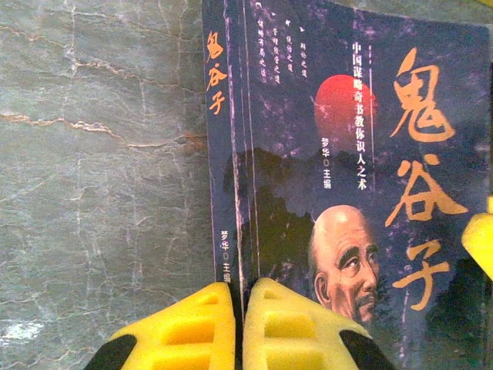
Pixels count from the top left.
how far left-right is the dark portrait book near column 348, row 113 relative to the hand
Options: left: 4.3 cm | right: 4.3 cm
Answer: right: 4.3 cm
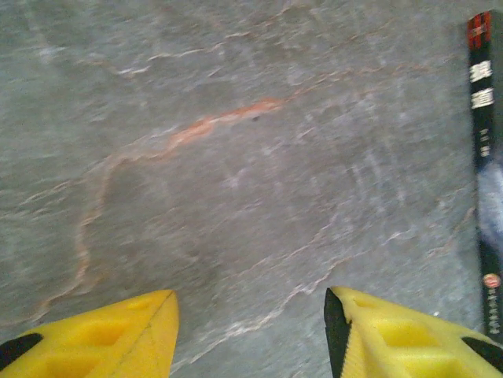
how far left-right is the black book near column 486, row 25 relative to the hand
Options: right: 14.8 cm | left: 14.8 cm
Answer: right: 14.8 cm
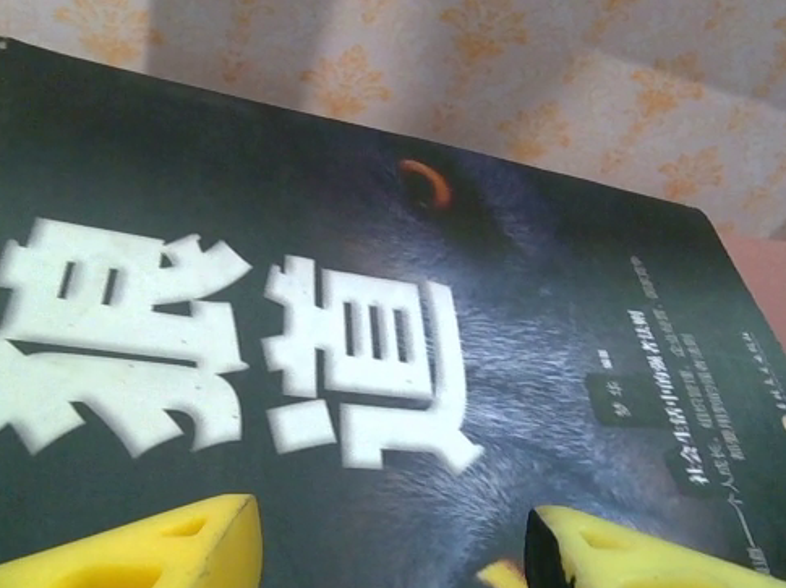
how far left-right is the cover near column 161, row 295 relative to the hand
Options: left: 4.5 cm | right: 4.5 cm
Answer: left: 4.5 cm
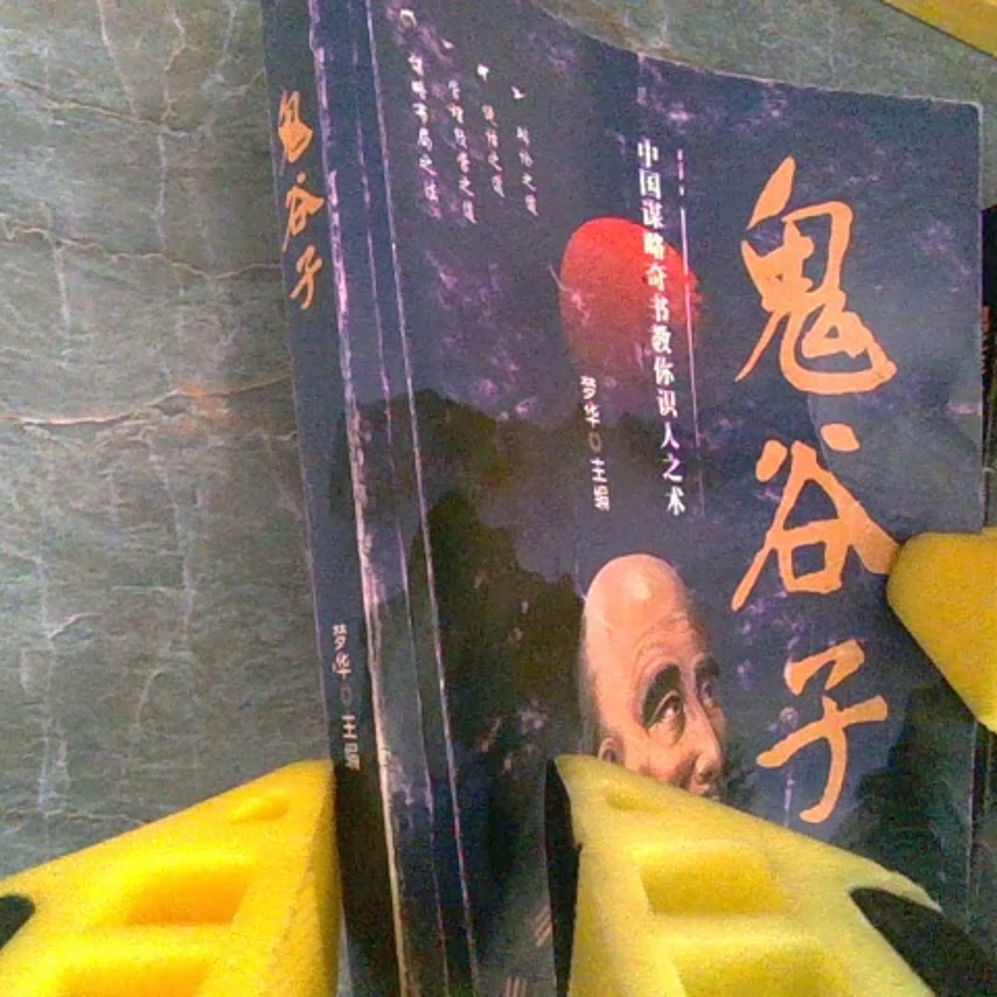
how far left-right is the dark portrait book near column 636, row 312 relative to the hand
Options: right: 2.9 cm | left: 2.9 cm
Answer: right: 2.9 cm
